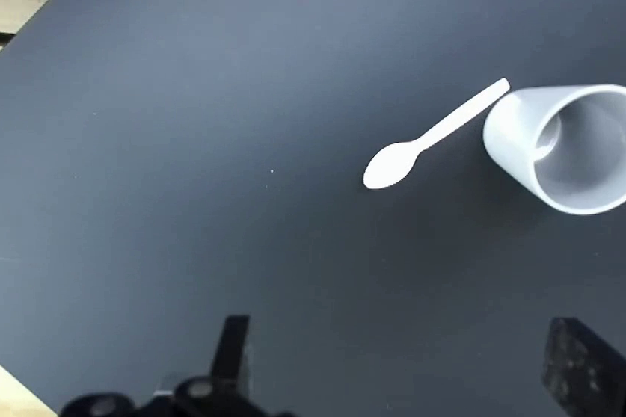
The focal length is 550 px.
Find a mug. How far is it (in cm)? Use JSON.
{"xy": [571, 135], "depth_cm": 46.6}
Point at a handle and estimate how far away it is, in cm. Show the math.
Location: (491, 94)
Endpoints: (419, 146), (507, 82)
Apparent size = √((507 - 419)² + (146 - 82)²) = 109 px
Real size ≈ 9.0 cm
Depth = focal length × real size / apparent size = 550 × 9.0 / 109 = 45.4 cm
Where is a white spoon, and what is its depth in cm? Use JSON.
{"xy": [391, 163], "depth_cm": 49.3}
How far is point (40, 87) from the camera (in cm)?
47.8
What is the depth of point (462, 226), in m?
0.516
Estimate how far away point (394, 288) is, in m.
0.542
